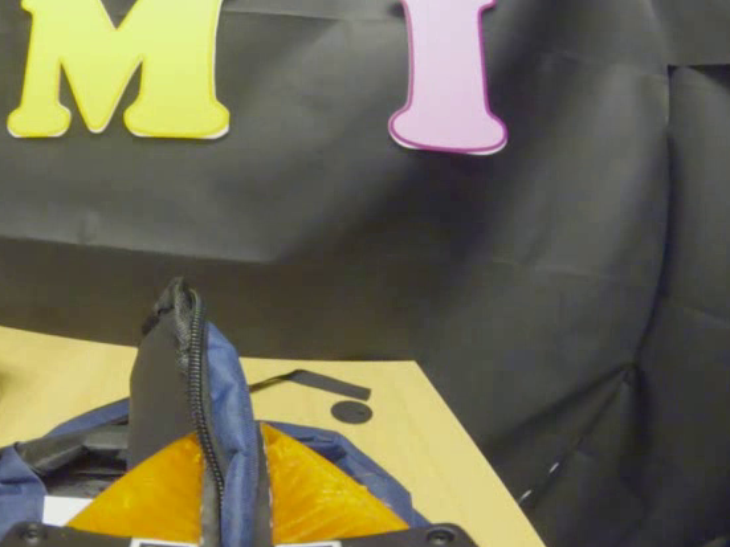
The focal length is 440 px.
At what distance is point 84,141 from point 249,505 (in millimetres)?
603

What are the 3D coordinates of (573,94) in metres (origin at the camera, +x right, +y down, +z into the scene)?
(0.340, -0.291, 0.557)

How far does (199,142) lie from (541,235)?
0.51m

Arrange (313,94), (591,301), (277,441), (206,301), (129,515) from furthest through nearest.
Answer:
(591,301)
(206,301)
(313,94)
(277,441)
(129,515)

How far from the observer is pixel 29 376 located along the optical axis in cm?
42.8

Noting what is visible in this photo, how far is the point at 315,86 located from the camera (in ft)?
1.69

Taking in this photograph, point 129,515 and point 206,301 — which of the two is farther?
point 206,301

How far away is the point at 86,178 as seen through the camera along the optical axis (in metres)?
0.50

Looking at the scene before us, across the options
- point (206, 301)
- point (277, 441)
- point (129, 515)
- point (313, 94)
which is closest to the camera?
point (129, 515)

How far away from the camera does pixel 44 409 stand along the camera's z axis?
1.243 feet

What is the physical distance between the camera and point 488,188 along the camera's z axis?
588 millimetres

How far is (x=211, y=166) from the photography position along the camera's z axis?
52.7cm

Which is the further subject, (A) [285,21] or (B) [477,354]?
(B) [477,354]

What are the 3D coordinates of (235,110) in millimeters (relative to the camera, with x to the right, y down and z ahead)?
(-157, -243, 514)

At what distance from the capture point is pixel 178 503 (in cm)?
8.5

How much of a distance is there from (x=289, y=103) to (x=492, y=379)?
1.865ft

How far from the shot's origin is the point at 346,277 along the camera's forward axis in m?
0.61

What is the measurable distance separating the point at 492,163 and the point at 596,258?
0.25 metres

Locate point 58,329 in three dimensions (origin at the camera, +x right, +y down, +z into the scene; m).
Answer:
(-0.470, 0.103, 0.553)

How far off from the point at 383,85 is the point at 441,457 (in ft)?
1.72

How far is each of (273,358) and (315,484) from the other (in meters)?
0.57

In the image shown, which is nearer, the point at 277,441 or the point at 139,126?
the point at 277,441

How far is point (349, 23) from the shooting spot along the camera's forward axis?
0.50m
